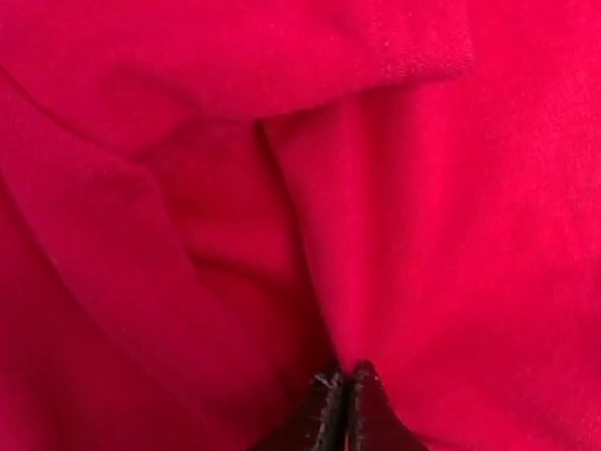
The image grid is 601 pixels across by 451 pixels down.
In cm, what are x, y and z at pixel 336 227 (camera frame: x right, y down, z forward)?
(0.7, 0.1, 13.9)

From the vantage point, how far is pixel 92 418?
142 millimetres

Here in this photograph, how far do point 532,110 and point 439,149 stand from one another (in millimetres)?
22

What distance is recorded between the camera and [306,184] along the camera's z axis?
138mm

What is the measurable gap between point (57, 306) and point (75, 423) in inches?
0.96

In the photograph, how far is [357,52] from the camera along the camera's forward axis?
0.431 feet

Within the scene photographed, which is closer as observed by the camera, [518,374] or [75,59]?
[75,59]

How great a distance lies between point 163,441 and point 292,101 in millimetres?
75

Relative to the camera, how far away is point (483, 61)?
0.468 ft

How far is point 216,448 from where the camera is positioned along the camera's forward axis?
14.7cm

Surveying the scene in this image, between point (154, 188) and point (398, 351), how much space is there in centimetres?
6.1

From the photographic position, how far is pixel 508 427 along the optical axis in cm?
15.6

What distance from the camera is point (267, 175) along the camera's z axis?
0.461 feet

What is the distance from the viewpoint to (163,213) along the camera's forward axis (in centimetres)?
13.5

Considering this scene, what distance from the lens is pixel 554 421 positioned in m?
0.156

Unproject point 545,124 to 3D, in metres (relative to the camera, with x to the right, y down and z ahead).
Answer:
(0.052, -0.022, 0.145)

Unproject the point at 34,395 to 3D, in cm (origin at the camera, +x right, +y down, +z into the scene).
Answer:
(-5.2, 3.3, 13.8)

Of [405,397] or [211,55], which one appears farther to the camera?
[405,397]

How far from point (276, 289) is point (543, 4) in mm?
81

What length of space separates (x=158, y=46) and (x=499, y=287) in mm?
85
